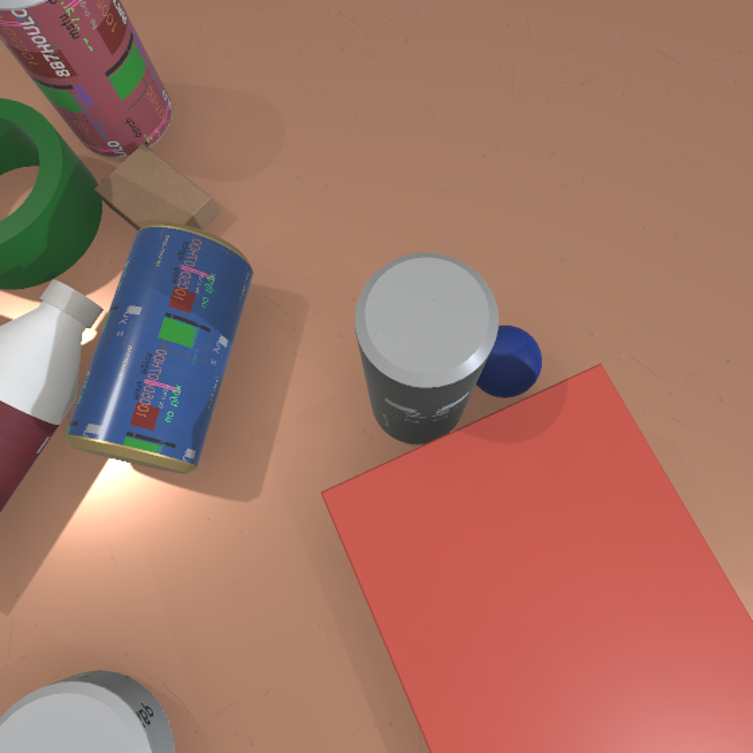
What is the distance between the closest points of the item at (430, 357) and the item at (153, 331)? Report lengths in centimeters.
7.8
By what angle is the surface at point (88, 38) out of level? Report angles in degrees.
90
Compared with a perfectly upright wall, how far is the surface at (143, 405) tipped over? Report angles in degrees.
69
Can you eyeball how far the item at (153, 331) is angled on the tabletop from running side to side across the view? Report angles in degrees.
78
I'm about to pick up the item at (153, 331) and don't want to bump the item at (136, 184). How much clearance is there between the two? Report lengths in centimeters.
0.5
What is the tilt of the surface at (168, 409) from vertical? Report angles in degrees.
48
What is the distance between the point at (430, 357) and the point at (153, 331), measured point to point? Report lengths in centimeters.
15.2
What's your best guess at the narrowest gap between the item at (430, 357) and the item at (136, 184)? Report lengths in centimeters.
14.7
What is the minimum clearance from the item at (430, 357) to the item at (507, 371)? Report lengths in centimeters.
0.4
